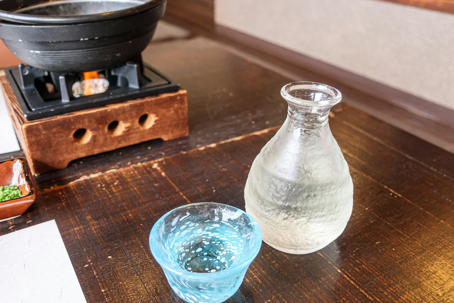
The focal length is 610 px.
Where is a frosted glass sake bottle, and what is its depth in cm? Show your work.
Location: (301, 176)
Endpoints: (294, 252), (311, 82)
Size in pixels = √((311 − 294)² + (252 − 82)²) = 171 px
Physical size ≈ 13.3 cm
Distance = focal length × physical size ÷ size in pixels = 610 × 13.3 ÷ 171 = 47.4 cm
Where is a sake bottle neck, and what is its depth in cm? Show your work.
Location: (309, 105)
Endpoints: (288, 123), (333, 87)
Size in pixels = √((333 − 288)² + (123 − 87)²) = 58 px
Physical size ≈ 4.4 cm
Distance = focal length × physical size ÷ size in pixels = 610 × 4.4 ÷ 58 = 46.3 cm
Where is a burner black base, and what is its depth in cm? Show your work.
Location: (67, 103)
Endpoints: (14, 94), (176, 83)
Size in pixels = √((176 − 14)² + (94 − 83)²) = 162 px
Physical size ≈ 18.3 cm
Distance = focal length × physical size ÷ size in pixels = 610 × 18.3 ÷ 162 = 68.9 cm
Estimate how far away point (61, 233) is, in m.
0.55
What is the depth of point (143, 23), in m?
0.64
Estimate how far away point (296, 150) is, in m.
0.47
